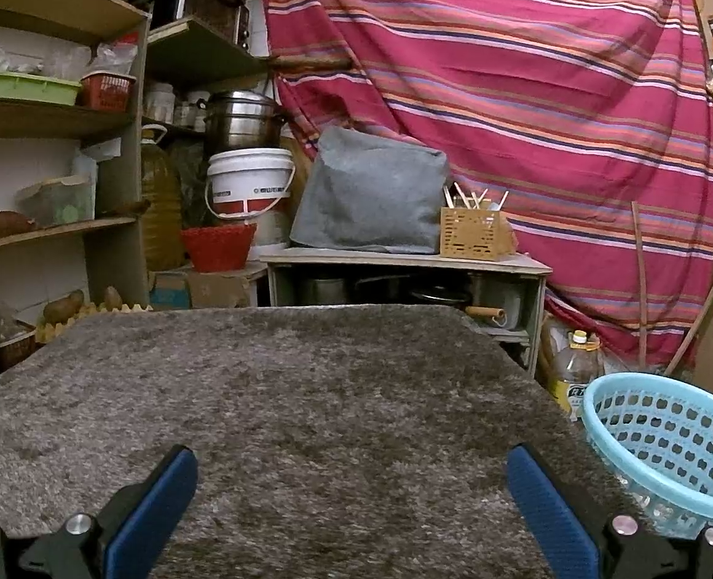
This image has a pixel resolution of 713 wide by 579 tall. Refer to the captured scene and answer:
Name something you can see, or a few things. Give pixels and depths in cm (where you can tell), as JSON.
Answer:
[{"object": "shaggy grey-brown bench", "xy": [287, 423], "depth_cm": 30.8}, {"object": "perforated round plastic basket", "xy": [681, 453]}]

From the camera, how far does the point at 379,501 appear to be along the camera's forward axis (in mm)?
213

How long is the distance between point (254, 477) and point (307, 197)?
3.452 feet

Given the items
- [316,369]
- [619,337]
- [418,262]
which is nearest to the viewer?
[316,369]

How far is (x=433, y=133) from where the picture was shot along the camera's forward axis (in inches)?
48.39

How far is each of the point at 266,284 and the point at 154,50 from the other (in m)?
0.849

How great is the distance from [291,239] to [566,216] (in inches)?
38.93

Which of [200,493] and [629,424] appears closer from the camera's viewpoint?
[200,493]

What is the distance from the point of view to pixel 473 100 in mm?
1176

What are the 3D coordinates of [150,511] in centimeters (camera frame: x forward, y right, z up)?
(7.0, -5.0, -5.2)

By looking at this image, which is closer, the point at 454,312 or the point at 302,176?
the point at 454,312

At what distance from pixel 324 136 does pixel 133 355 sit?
879mm

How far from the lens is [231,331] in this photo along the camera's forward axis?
554 millimetres

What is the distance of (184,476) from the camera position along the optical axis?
0.091 meters

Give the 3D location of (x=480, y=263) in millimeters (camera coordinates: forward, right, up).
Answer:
(900, 304, 69)

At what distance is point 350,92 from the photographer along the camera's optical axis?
1236 mm

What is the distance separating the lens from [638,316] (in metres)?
1.192

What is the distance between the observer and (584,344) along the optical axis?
3.440 ft
